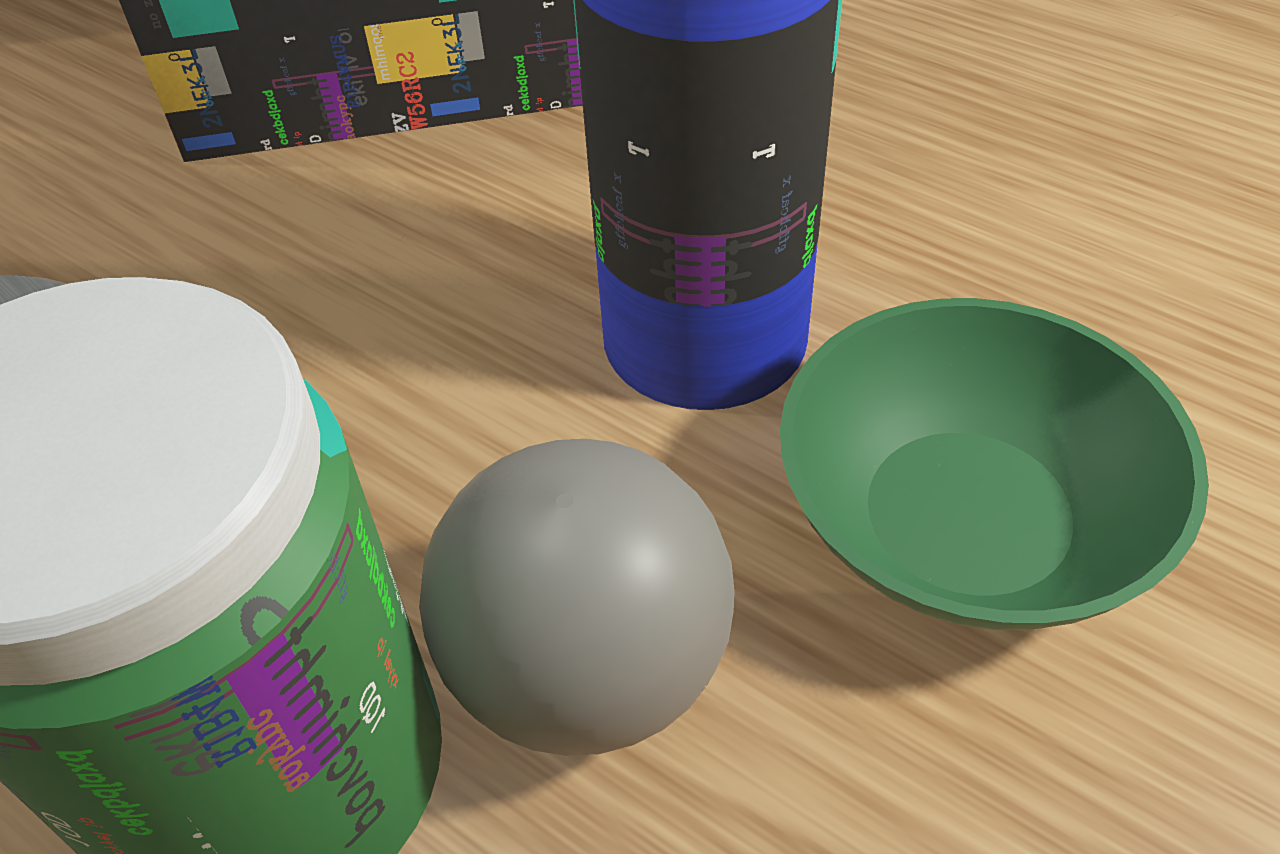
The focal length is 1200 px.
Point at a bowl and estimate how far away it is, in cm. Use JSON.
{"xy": [993, 463], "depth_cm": 31.3}
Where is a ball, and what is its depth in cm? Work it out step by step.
Position in the image: (576, 597)
Endpoints: (516, 451), (637, 742)
Size in pixels = √((637 - 516)² + (742 - 451)²) = 315 px
Real size ≈ 6.3 cm
Depth = focal length × real size / size in pixels = 1200 × 6.3 / 315 = 24.0 cm
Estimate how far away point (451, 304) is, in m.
0.365
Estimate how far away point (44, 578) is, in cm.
16.2
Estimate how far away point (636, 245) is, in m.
0.295
